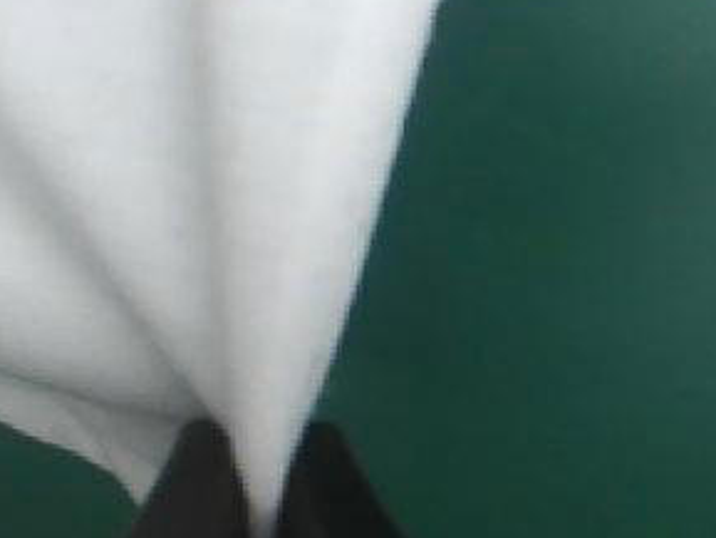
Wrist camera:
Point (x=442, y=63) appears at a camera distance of 19 centimeters.
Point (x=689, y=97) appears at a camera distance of 18 centimeters.
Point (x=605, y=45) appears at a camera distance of 18 centimeters.
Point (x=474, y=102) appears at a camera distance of 19 centimeters.
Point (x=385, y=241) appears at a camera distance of 20 centimeters.
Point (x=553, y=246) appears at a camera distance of 19 centimeters.
